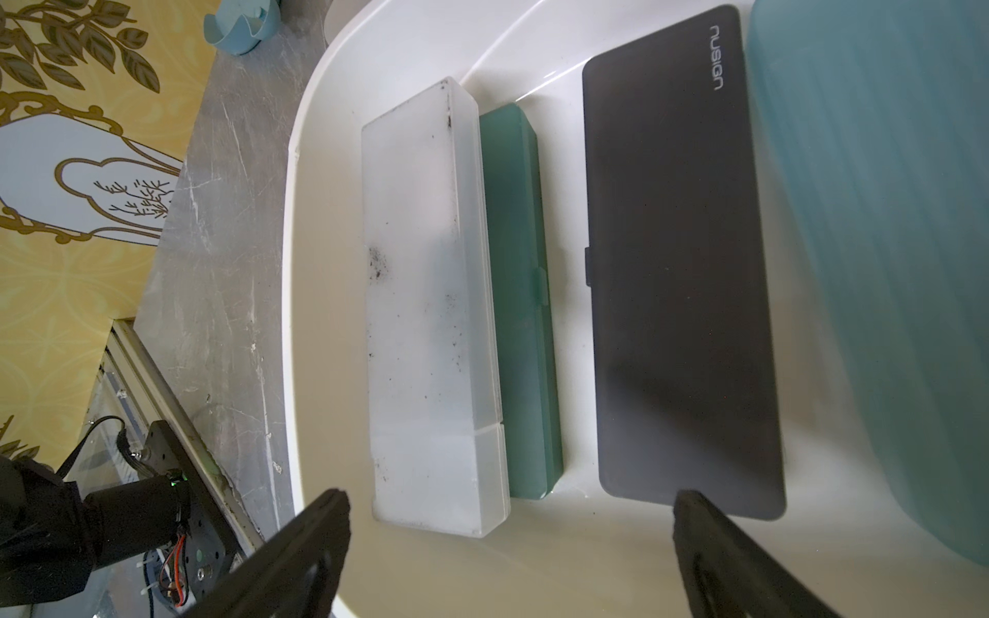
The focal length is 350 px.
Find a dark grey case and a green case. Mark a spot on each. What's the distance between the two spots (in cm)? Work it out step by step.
Dark grey case: pixel (680, 267), depth ~ 14.9 cm
Green case: pixel (522, 321), depth ~ 18.3 cm
Offset across the image ~ 6.9 cm
Depth offset = 18.3 - 14.9 = 3.4 cm
Total distance = sqrt(offset across the image**2 + depth offset**2) = sqrt(6.9**2 + 3.4**2) = 7.7 cm
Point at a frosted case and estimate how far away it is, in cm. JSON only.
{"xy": [427, 321], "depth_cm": 17.8}
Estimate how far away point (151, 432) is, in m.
0.402
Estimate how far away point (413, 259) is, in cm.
18.6
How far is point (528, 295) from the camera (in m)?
0.184
